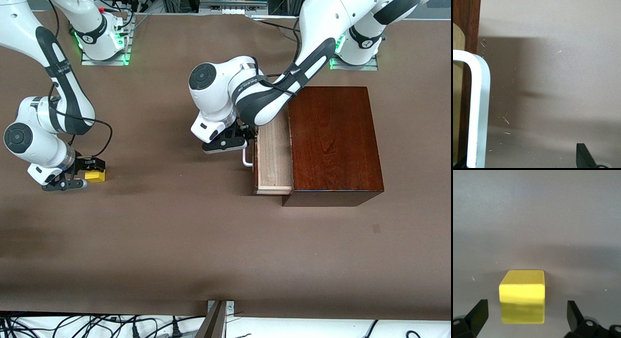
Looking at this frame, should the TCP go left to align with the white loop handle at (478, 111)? Yes
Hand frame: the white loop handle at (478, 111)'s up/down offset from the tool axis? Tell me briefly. Nudge it 0.051 metres up.
